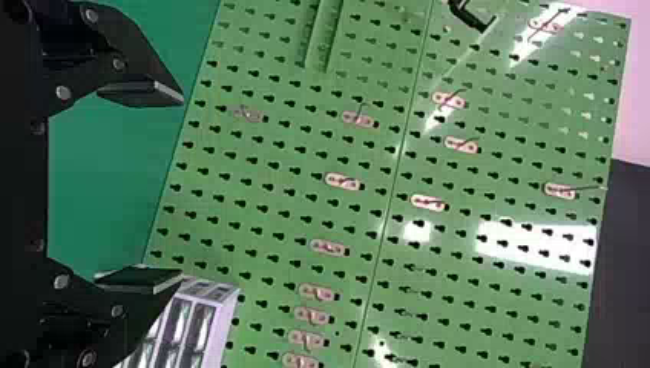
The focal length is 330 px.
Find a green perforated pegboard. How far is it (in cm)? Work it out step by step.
Location: (459, 281)
Endpoints: (167, 184), (603, 184)
Apparent size = 603 - 167 = 436 px
True size ~ 100.7 cm
Distance from the camera = focal length * true size / apparent size = 330 * 100.7 / 436 = 76.2 cm
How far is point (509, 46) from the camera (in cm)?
80.6
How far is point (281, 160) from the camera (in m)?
0.751
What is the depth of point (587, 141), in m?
0.784
